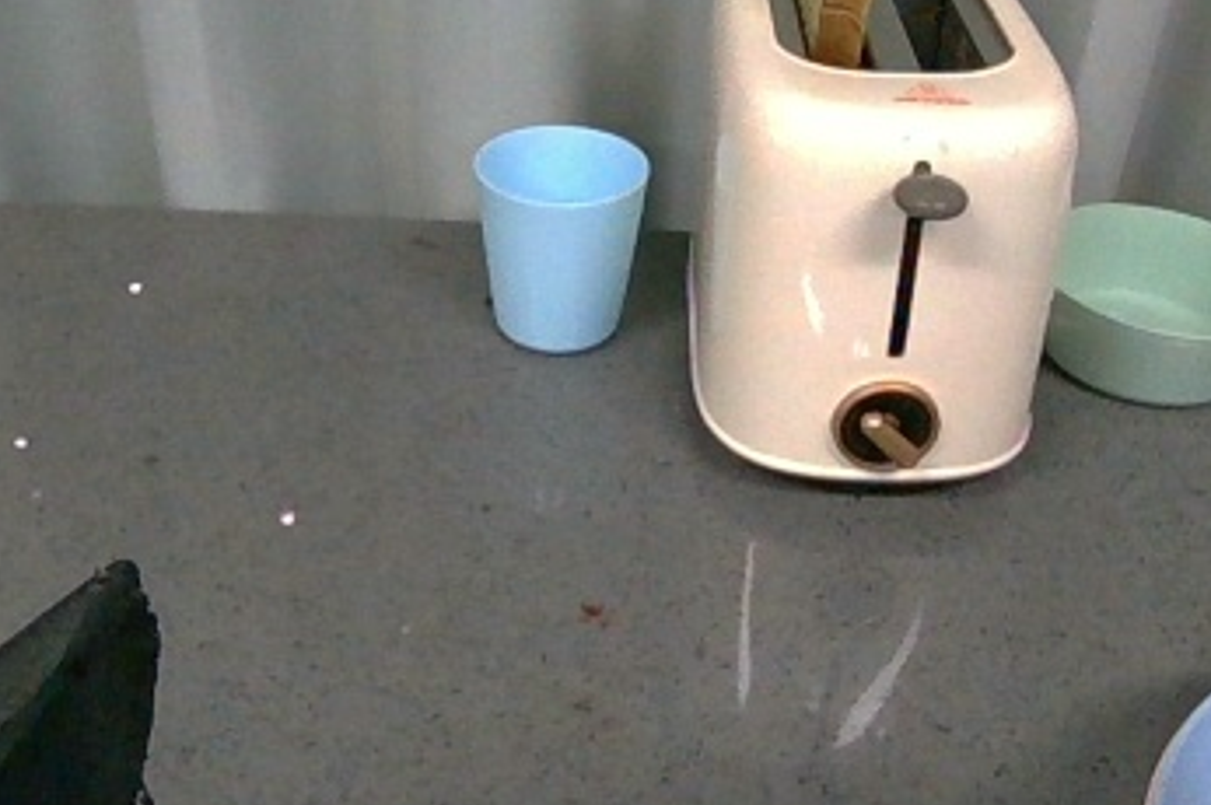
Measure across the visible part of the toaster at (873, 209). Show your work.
Actual size: about 13.2 cm
Edges: (704, 193), (1063, 228)
Apparent size = sqrt((1063 - 704)^2 + (228 - 193)^2) = 361 px
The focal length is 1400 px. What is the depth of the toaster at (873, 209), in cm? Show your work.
Distance from the camera = focal length * actual size / apparent size = 1400 * 13.2 / 361 = 51.2 cm
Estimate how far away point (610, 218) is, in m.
0.60
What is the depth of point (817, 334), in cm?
51.9
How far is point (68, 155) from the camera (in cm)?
75.9
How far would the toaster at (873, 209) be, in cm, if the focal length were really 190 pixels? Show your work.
Distance from the camera = focal length * actual size / apparent size = 190 * 13.2 / 361 = 6.9 cm
